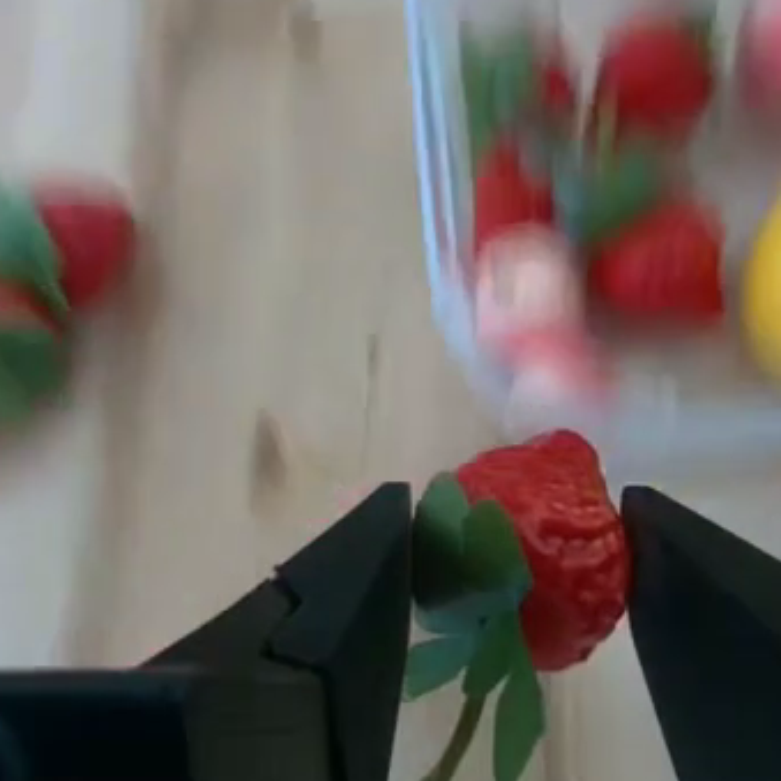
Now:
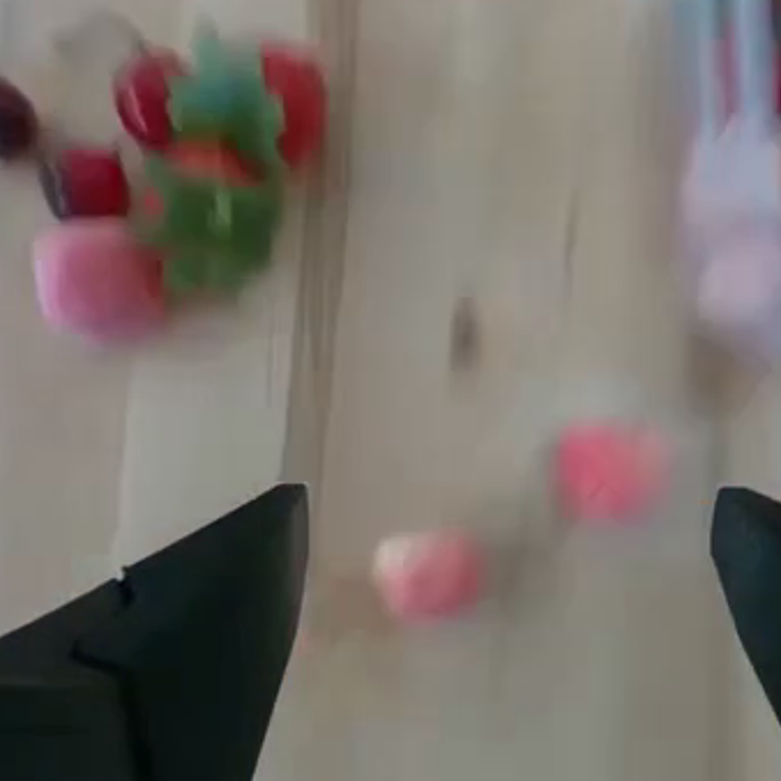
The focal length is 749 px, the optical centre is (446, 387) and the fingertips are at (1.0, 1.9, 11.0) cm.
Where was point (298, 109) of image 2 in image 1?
[89, 248]
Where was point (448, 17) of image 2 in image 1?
[260, 158]
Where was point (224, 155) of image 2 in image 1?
[11, 296]
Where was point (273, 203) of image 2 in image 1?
[63, 343]
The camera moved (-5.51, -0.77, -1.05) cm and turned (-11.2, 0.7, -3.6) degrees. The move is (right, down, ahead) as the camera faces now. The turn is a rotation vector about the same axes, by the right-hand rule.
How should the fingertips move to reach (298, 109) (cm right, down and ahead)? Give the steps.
In image 1: (89, 248)
Lens distortion: small
With the camera's turn undone = (89, 248) rotated by (11.2, -0.7, 3.6) degrees = (70, 63)
Disparity in x = 70 - 298 = -228 px
Pixels from centre = 70 - 446 = -376 px
Depth = (focal length * move right - pixels from centre * move ahead) / disparity = (749 * (-5.51) - (-376) * (-1.05)) / (-228) = (-4126.99 - 394.8) / (-228) = -4521.79 / (-228) = 19.8 cm
Right of the camera = (x - centre x) * depth / focal length = (298 - 446) * 19.8 / 749 = -3.9 cm
Down from the camera = (y - centre y) * depth / focal length = (109 - 387) * 19.8 / 749 = -7.3 cm
Offset = (right, down, depth) - fingertips = (-3.9, -7.3, 19.8) - (1.0, 1.9, 11.0) = (-4.9, -9.2, 8.8) cm
Between the fingers? no
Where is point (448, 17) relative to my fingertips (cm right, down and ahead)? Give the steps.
In image 1: (260, 158)
Lens distortion: small
With the camera's turn undone = (260, 158) rotated by (11.2, -0.7, 3.6) degrees = (255, -29)
Disparity in x = 255 - 448 = -193 px
Pixels from centre = 255 - 446 = -191 px
Depth = (focal length * move right - pixels from centre * move ahead) / disparity = (749 * (-5.51) - (-191) * (-1.05)) / (-193) = (-4126.99 - 200.55) / (-193) = -4327.54 / (-193) = 22.4 cm
Right of the camera = (x - centre x) * depth / focal length = (448 - 446) * 22.4 / 749 = 0.1 cm
Down from the camera = (y - centre y) * depth / focal length = (17 - 387) * 22.4 / 749 = -11.1 cm
Offset = (right, down, depth) - fingertips = (0.1, -11.1, 22.4) - (1.0, 1.9, 11.0) = (-0.9, -13.0, 11.4) cm
Between the fingers? no
